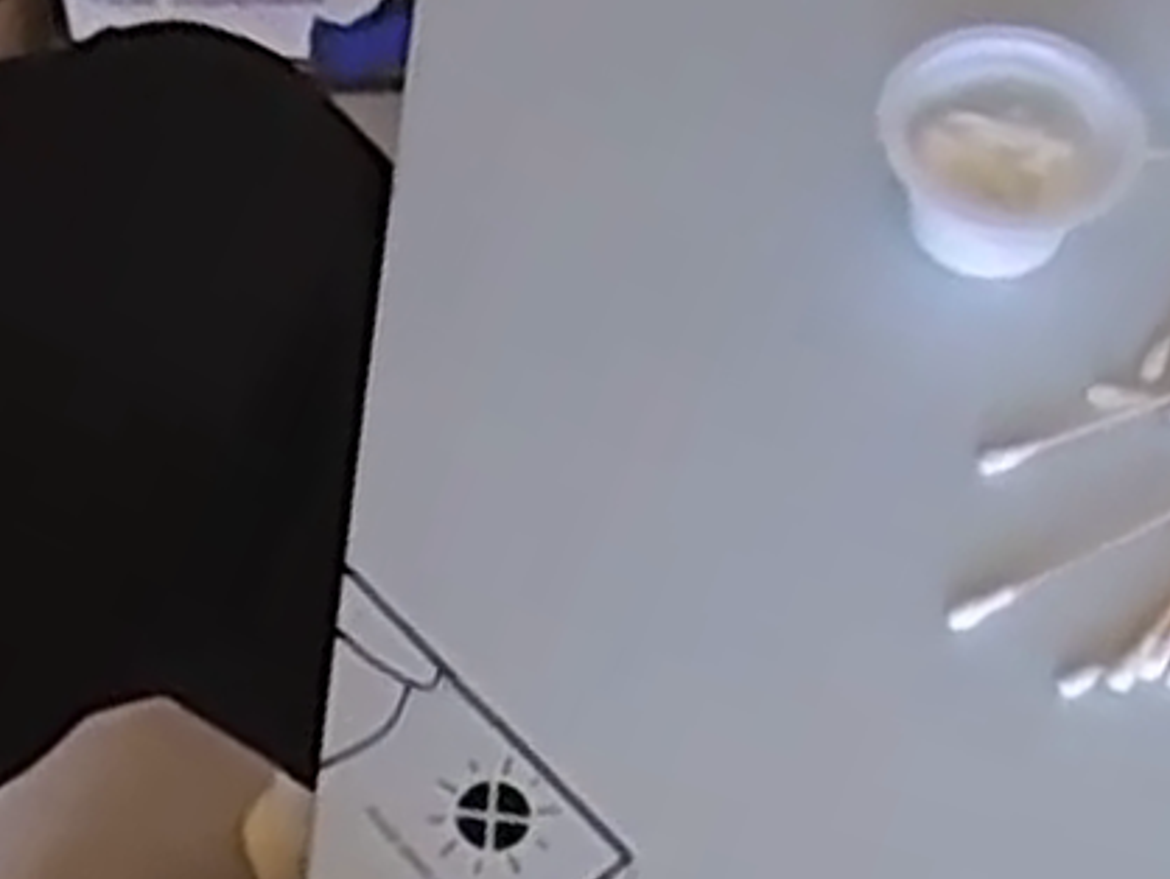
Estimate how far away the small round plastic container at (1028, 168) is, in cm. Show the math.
Endpoints: (877, 138), (1148, 138)
Real size ≈ 5.8 cm
Size in pixels = 1148 - 877 = 271 px
Focal length ≈ 2140 px
Distance = focal length * real size / size in pixels = 2140 * 5.8 / 271 = 45.8 cm
